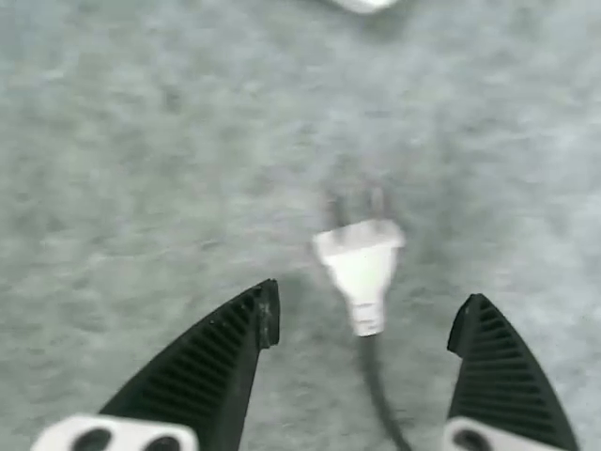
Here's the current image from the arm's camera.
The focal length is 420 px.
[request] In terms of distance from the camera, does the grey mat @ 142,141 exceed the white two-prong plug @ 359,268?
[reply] No
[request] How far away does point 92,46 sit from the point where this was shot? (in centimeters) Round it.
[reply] About 11 centimeters
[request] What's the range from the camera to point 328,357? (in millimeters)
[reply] About 156 millimeters
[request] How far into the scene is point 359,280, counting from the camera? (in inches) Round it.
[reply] About 6 inches
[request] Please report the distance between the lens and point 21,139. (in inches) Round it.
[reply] About 5 inches
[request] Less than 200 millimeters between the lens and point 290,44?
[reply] Yes
